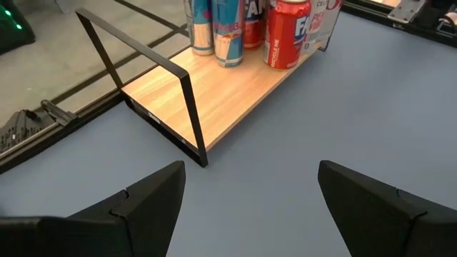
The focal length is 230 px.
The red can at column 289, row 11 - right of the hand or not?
yes

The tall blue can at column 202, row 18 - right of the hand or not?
no

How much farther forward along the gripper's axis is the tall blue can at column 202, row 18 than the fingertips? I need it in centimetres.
33.8 centimetres

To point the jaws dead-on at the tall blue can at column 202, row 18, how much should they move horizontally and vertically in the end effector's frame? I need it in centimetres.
left: 5.9 centimetres, up: 10.2 centimetres

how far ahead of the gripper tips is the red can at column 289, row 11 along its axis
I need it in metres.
0.280 metres

